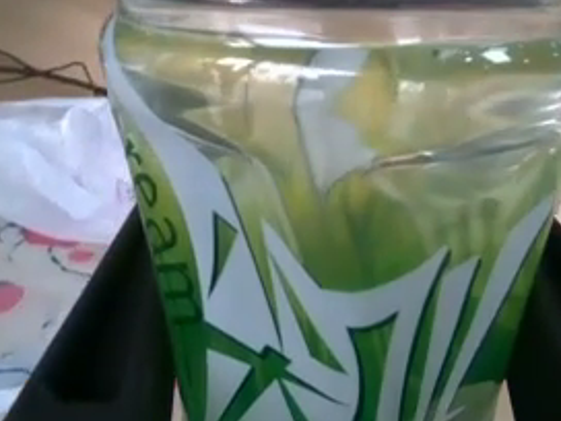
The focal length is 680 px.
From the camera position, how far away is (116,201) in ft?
1.524

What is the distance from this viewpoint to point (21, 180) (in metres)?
0.487

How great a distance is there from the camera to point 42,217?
18.52 inches

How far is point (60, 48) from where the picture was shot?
2.433ft

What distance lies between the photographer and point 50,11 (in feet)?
2.397

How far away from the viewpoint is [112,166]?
0.477 metres
